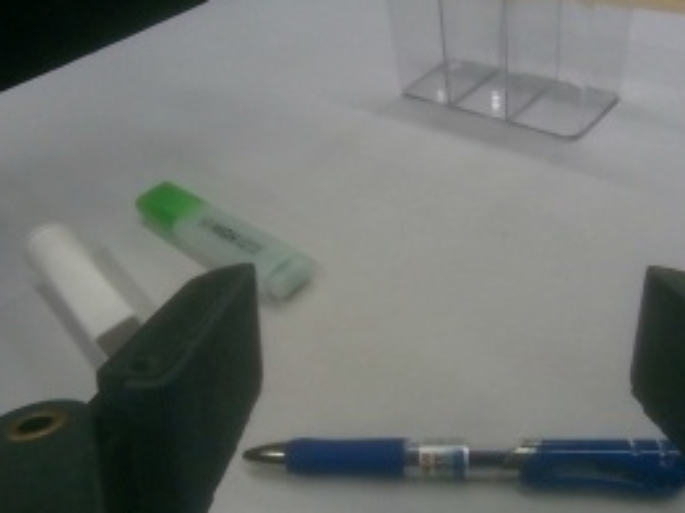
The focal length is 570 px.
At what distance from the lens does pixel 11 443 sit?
0.209ft

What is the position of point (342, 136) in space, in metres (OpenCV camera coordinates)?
(0.001, -0.073, 0.349)

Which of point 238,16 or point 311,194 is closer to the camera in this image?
point 311,194

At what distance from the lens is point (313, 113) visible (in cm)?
37.9

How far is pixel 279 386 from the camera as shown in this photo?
8.60 inches

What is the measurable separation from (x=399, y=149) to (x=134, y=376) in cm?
27.4

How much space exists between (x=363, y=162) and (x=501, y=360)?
15.6 cm

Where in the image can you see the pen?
(467, 459)

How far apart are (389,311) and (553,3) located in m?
0.164

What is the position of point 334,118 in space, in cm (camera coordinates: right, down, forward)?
(-0.4, -8.9, 36.8)

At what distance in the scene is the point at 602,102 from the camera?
11.90 inches

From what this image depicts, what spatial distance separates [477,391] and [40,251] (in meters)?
0.212

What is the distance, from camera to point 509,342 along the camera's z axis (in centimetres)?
21.1

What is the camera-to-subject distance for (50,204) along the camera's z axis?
1.160 ft

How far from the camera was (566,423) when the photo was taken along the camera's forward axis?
0.182m

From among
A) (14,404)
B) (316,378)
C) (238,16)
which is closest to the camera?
(316,378)

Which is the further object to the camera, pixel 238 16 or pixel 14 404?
pixel 238 16

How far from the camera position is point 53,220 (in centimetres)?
34.0
